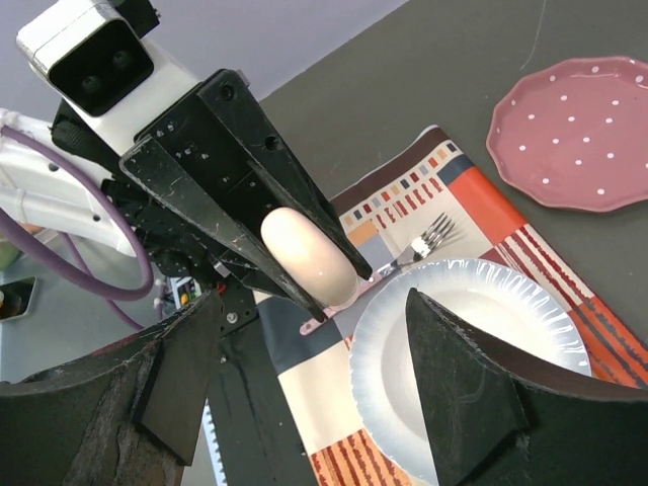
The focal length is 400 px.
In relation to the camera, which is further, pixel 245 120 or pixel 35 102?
pixel 35 102

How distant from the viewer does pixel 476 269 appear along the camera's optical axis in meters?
0.390

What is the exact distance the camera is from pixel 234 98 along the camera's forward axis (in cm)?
19.7

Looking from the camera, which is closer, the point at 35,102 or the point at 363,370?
the point at 363,370

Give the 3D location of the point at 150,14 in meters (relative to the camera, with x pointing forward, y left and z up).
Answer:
(0.183, 0.081, 0.108)

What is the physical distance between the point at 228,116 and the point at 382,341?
0.931 feet

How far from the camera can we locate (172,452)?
99 millimetres

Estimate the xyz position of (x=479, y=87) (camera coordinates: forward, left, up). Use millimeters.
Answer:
(514, -203, 207)

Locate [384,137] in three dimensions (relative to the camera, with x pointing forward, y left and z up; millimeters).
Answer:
(541, -82, 149)

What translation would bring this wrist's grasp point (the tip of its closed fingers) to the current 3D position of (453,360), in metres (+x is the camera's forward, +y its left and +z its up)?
(-0.052, -0.036, -0.008)

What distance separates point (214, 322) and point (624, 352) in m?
0.365

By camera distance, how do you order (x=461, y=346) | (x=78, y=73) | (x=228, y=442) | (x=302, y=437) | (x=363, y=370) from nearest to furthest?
(x=461, y=346)
(x=78, y=73)
(x=363, y=370)
(x=302, y=437)
(x=228, y=442)

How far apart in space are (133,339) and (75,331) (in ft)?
2.060

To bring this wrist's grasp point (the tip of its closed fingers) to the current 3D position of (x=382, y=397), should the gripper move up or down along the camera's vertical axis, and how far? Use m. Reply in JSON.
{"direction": "down", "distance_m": 0.126}

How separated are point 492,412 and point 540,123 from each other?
0.470 metres

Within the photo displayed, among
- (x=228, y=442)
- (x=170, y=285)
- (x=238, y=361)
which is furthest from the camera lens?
(x=170, y=285)

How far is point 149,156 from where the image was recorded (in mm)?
189

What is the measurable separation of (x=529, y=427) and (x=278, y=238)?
0.125 metres

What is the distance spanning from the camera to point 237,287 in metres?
0.522

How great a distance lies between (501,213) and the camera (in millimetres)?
426

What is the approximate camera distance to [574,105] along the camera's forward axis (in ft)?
1.465

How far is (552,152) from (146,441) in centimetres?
47.9

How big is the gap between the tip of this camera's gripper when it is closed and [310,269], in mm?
20

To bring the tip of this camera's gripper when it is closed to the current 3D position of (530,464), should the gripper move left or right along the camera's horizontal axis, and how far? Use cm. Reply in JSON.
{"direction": "right", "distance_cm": 3.7}

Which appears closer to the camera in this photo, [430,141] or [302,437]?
[302,437]

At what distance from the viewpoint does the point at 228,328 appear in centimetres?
50.3

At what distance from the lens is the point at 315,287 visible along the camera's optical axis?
0.556 feet
